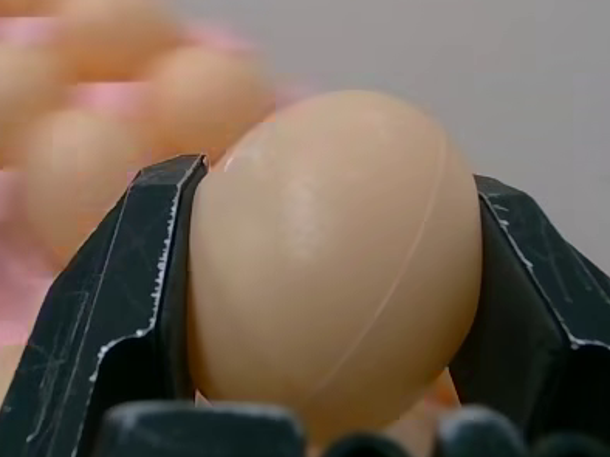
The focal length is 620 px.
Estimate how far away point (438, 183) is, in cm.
7.3
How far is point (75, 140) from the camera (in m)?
0.155
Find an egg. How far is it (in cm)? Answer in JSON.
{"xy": [330, 257], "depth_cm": 6.6}
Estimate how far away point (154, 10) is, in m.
0.200
